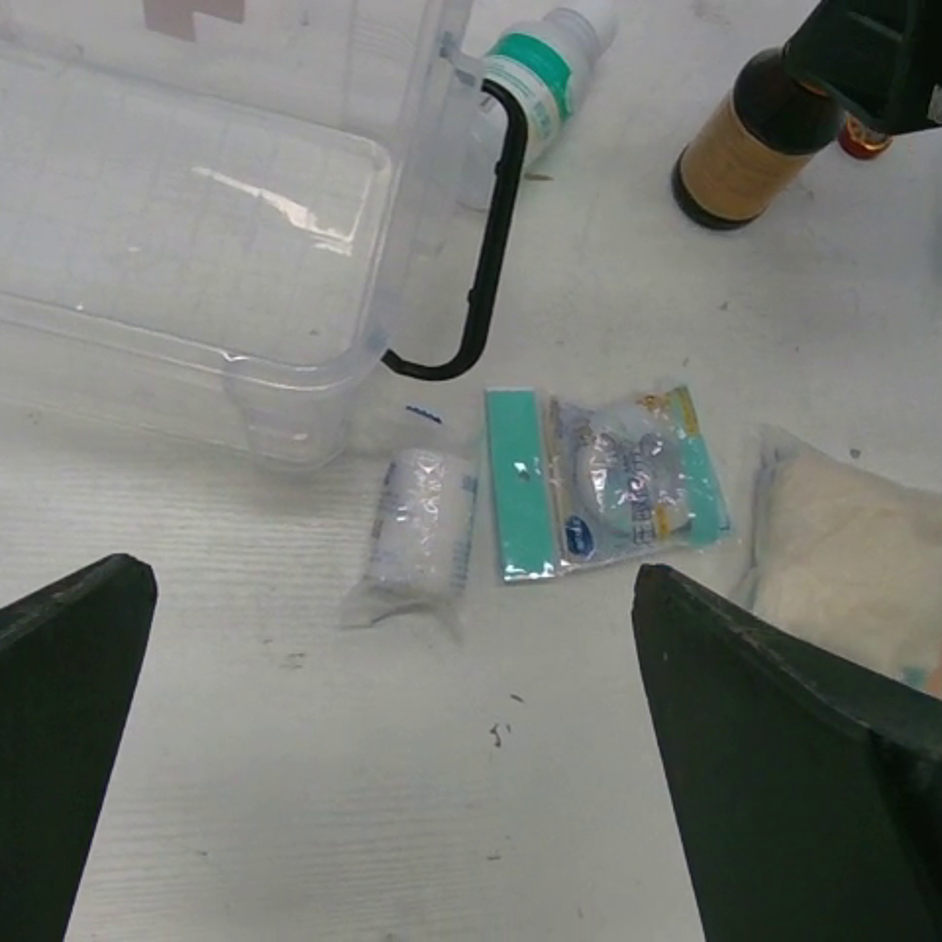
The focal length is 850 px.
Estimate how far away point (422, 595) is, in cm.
31.3
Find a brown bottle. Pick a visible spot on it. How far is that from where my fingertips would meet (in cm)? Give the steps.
Where the fingertips would meet: pixel (387, 578), depth ~ 14.9 cm
Brown bottle: pixel (778, 122), depth ~ 31.1 cm
Ahead = object depth - fingertip depth = 31.1 - 14.9 = 16.2 cm
Right of the fingertips ~ 13.8 cm
Down from the fingertips ~ -14.9 cm
Straight-line distance = sqrt(ahead**2 + right**2 + down**2) = sqrt(16.2**2 + 13.8**2 + (-14.9)**2) = 26.0 cm
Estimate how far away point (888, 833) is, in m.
0.068
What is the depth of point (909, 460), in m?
0.376
